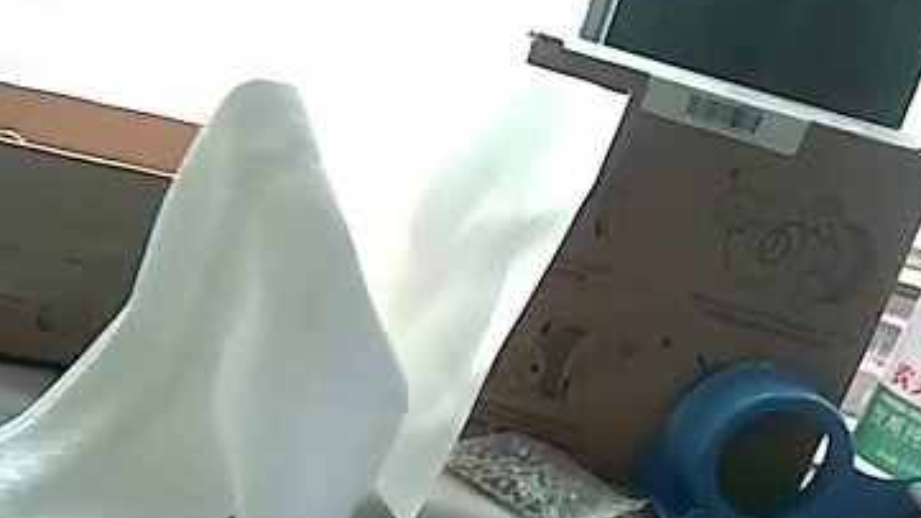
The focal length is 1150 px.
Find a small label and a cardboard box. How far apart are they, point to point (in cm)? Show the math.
Small label: pixel (674, 103), depth ≈ 44.2 cm
Cardboard box: pixel (748, 220), depth ≈ 45.7 cm
Gap in the image plane ≈ 5.5 cm
Depth gap = 45.7 − 44.2 = 1.5 cm
Distance = √(gap in the image plane² + depth gap²) = √(5.5² + 1.5²) = 5.7 cm
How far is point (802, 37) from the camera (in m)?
0.566
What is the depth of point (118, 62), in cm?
89.7
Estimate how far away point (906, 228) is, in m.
0.458
